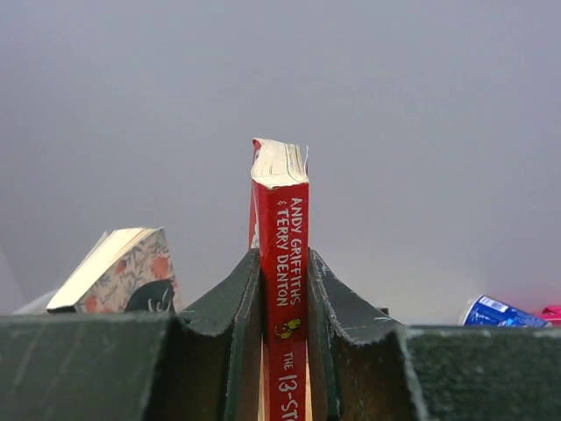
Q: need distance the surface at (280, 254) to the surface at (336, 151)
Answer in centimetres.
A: About 46.6 cm.
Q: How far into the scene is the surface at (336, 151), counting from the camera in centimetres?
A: About 56.1 cm.
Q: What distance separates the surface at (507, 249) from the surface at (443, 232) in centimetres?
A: About 12.0 cm.
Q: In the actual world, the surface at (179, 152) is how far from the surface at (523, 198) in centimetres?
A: About 58.3 cm.
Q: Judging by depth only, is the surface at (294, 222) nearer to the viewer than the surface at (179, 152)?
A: Yes.
